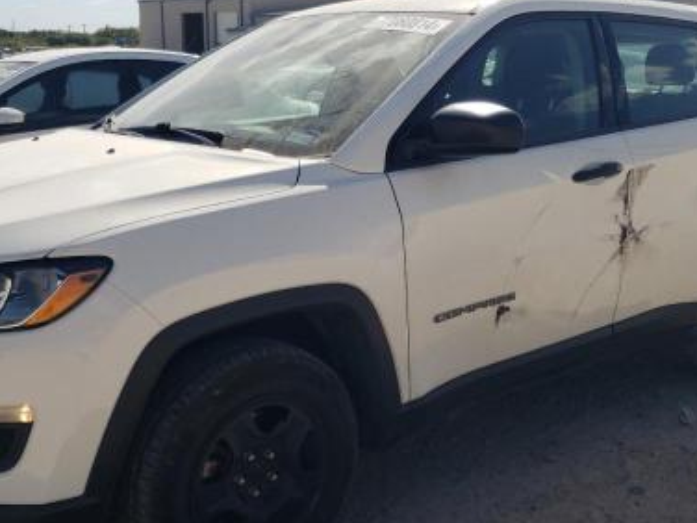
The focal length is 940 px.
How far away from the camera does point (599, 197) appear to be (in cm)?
351

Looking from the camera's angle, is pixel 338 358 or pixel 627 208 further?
pixel 627 208

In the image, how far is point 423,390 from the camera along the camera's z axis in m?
3.05

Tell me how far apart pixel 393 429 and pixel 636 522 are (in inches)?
39.0

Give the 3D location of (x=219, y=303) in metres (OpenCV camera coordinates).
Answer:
(-0.34, 0.11, 2.48)

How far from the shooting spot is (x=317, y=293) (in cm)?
268

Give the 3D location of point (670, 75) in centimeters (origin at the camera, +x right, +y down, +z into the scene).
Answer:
(136, -78, 404)

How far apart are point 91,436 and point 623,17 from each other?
2740mm

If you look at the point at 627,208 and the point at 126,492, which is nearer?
the point at 126,492

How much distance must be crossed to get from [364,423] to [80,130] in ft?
5.39

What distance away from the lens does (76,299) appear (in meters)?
2.26

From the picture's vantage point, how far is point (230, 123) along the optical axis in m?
3.26

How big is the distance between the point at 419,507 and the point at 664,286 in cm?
142

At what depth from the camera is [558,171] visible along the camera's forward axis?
3.36m

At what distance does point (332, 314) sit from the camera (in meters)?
2.76

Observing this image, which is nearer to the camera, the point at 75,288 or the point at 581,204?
the point at 75,288

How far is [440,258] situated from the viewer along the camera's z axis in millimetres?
2979

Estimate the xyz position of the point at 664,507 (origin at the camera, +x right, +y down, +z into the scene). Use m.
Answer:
(1.15, 0.89, 3.40)

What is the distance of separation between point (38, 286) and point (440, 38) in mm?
1644

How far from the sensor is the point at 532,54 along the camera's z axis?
11.4 feet

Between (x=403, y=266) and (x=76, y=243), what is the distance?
102cm

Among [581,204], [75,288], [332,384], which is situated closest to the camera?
[75,288]

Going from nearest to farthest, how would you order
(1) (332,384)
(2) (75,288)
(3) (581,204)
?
(2) (75,288), (1) (332,384), (3) (581,204)
